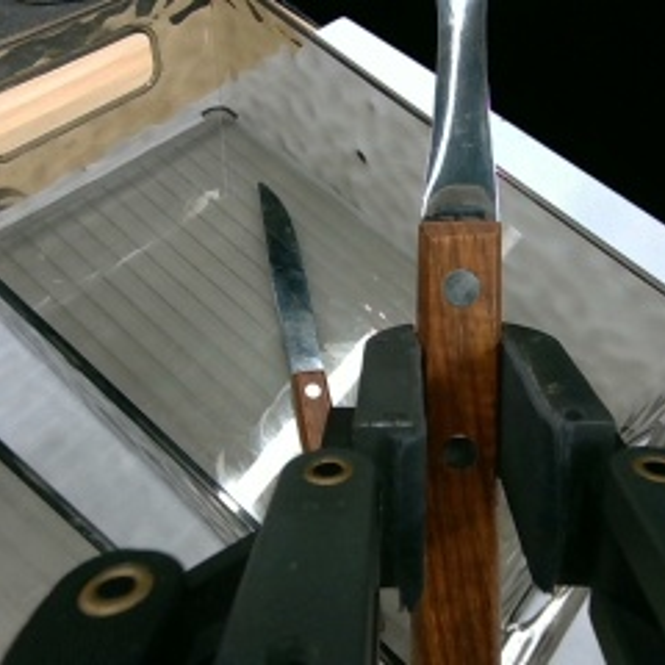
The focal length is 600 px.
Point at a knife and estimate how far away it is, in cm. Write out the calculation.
Position in the image: (458, 297)
Endpoints: (417, 332), (500, 332)
Size in pixels = 500 - 417 = 83 px
Actual size ≈ 1.2 cm
Distance = focal length · actual size / size in pixels = 600 · 1.2 / 83 = 8.7 cm
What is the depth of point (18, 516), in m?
0.20
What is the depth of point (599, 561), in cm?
7.1
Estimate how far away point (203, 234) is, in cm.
27.8
